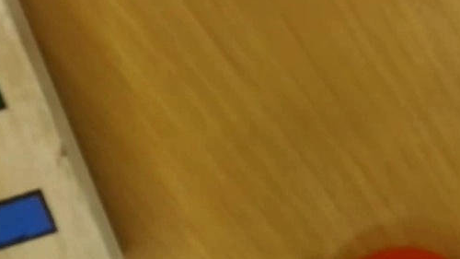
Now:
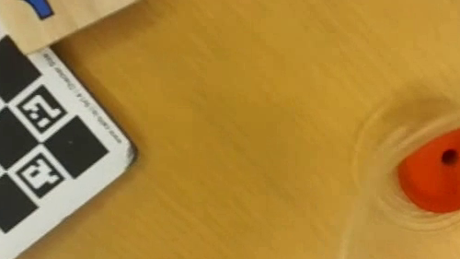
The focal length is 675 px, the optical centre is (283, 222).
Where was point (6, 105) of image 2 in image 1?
out of view
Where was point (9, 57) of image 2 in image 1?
out of view
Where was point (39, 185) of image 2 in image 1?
out of view
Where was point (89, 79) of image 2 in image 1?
out of view
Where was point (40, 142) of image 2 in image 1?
out of view
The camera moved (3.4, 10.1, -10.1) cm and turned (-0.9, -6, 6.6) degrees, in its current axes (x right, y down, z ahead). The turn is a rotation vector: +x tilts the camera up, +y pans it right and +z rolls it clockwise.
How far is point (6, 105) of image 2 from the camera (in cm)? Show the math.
In image 1: out of view, so can't triangulate
Depth by eye ≈ 27.5 cm
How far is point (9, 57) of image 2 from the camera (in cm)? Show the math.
In image 1: out of view, so can't triangulate
Depth by eye ≈ 27.0 cm
